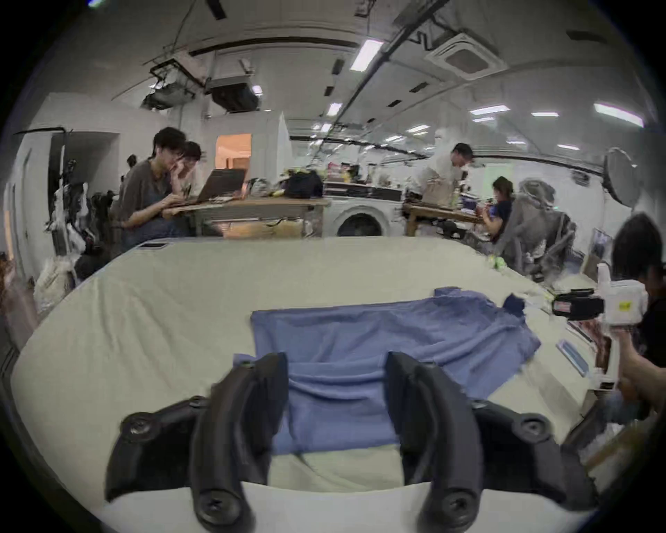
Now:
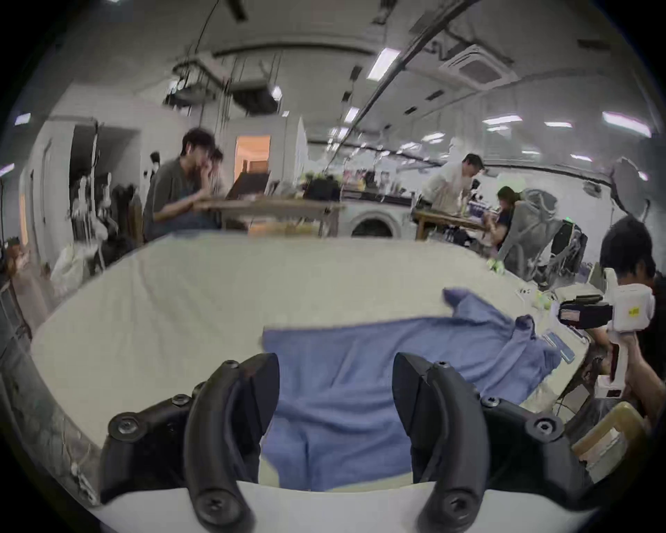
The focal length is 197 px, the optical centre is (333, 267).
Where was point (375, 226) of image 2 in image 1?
[361, 221]
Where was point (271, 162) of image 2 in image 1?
[253, 159]
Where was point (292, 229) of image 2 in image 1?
[274, 229]
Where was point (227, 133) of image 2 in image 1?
[207, 132]
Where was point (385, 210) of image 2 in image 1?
[372, 205]
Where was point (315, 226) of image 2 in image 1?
[298, 225]
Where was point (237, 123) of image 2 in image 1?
[217, 122]
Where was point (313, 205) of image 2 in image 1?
[295, 203]
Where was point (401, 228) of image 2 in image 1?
[389, 223]
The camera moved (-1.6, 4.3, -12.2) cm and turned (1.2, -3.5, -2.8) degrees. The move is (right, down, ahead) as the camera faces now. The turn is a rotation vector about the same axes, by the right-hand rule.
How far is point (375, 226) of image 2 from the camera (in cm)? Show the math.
In image 1: (361, 221)
Lens distortion: small
Corrected for the turn = (361, 221) rotated by (-1.2, 3.5, 2.8) degrees = (375, 227)
Shift in y = 227 - 226 = 1 px, too small to triangulate
Depth ≈ 149.3 cm
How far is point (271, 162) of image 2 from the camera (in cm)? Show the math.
In image 1: (253, 159)
Lens distortion: too large to triangulate
Depth ≈ 532.1 cm
